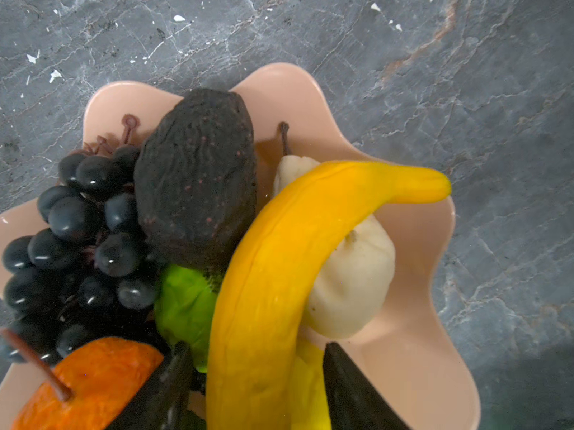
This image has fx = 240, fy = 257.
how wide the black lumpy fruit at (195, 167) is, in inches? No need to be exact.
2
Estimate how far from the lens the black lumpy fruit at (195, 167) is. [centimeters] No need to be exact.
9
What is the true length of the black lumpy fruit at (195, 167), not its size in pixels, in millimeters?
80
